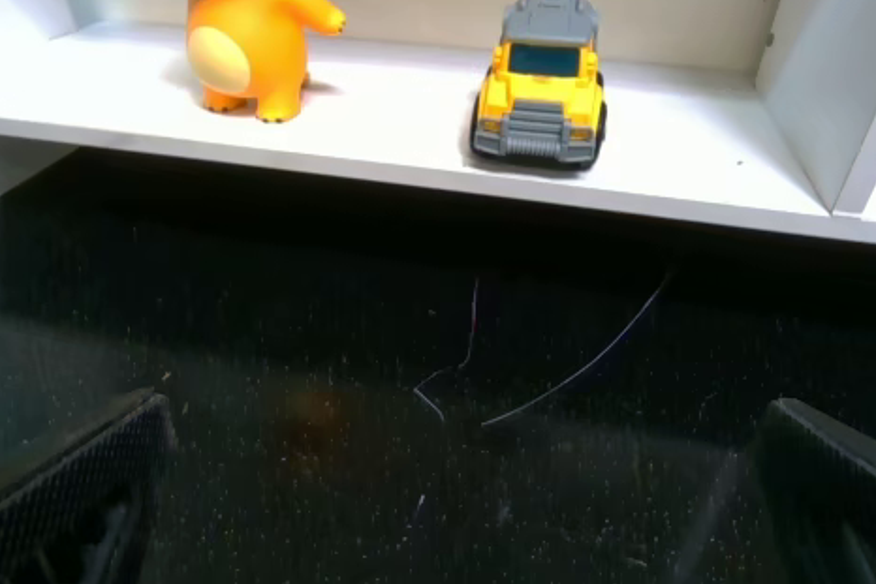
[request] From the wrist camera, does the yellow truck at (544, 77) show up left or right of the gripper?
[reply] Right
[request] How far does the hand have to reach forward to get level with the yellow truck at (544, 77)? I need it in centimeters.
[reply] About 20.7 cm
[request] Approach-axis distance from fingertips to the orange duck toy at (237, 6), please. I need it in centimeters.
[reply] About 25.2 cm
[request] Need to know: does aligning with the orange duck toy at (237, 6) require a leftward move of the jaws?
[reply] Yep
